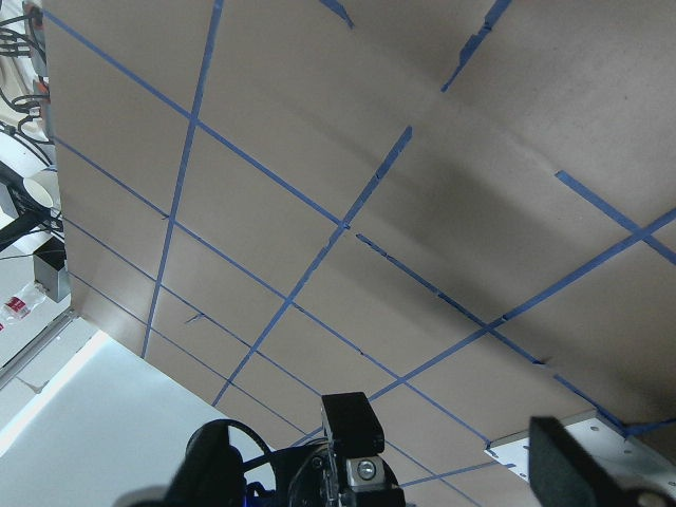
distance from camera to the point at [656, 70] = 37.6 centimetres
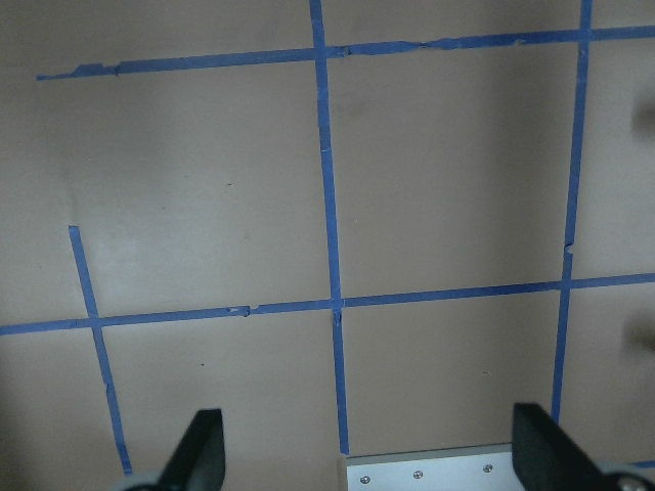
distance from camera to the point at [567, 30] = 42.1 centimetres
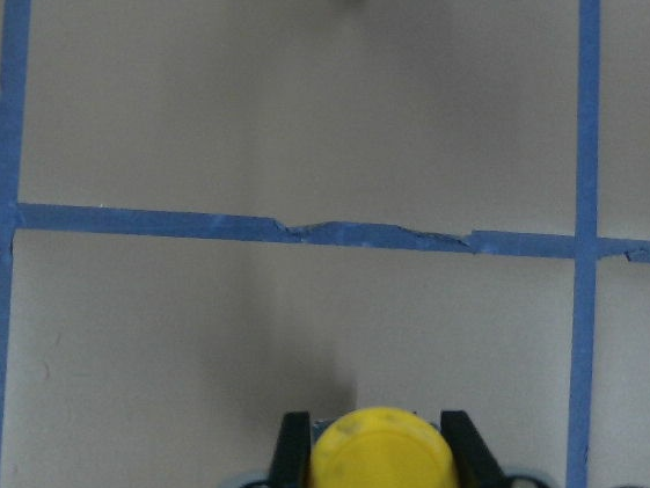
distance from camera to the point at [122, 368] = 21.2 centimetres
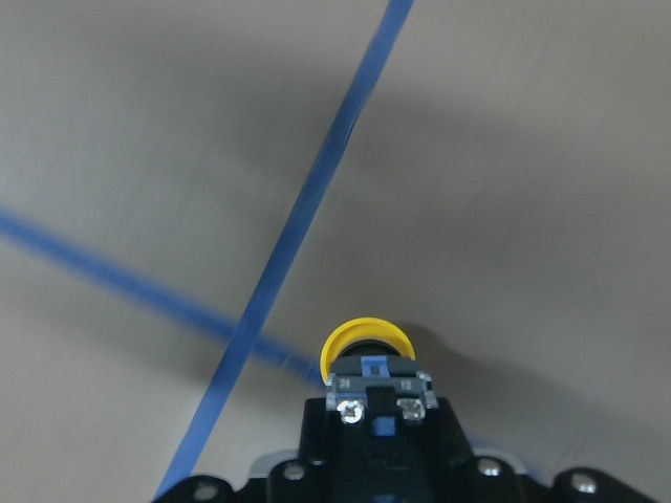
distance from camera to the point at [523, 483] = 11.2 centimetres
